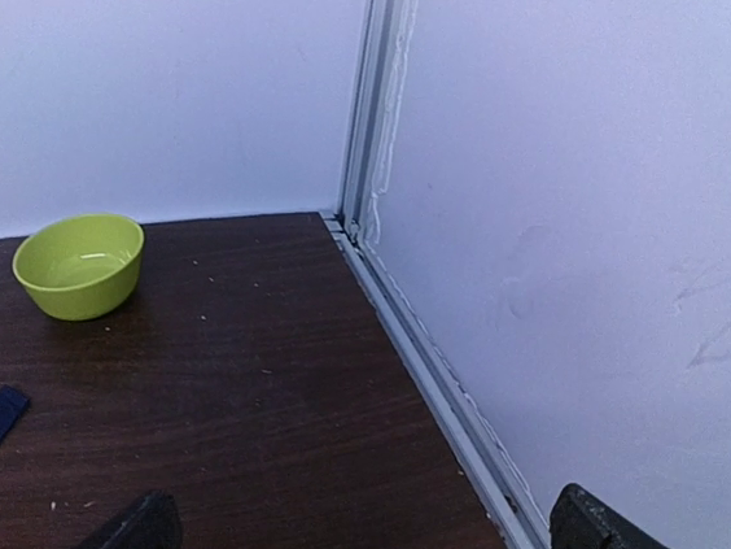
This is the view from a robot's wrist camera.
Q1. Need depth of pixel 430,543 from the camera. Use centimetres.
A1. I'd estimate 21.3 cm.

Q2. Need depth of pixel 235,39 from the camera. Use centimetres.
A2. I'd estimate 39.1 cm.

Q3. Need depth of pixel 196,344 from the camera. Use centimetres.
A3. I'd estimate 31.1 cm.

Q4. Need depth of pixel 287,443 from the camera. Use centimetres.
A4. I'd estimate 25.6 cm.

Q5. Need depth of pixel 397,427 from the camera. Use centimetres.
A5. I'd estimate 28.0 cm.

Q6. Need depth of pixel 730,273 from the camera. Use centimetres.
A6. I'd estimate 15.5 cm.

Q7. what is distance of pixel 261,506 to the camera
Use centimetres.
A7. Roughly 21.7 cm.

